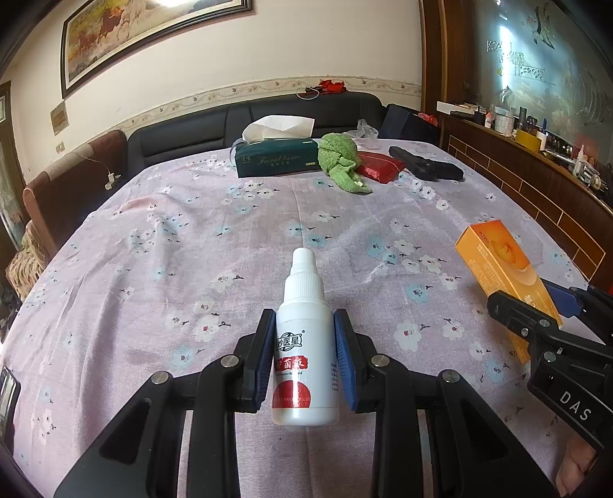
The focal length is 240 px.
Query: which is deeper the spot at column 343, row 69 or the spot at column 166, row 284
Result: The spot at column 343, row 69
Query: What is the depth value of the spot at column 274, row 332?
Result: About 4.2 inches
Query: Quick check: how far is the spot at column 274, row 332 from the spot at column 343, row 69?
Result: About 68.5 inches
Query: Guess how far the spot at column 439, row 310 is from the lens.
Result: About 6.7 inches
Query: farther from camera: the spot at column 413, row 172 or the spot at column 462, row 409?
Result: The spot at column 413, row 172
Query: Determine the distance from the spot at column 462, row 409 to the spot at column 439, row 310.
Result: About 5.3 inches
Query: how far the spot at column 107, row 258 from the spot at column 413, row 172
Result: About 20.3 inches
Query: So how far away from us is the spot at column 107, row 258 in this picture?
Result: About 9.4 inches
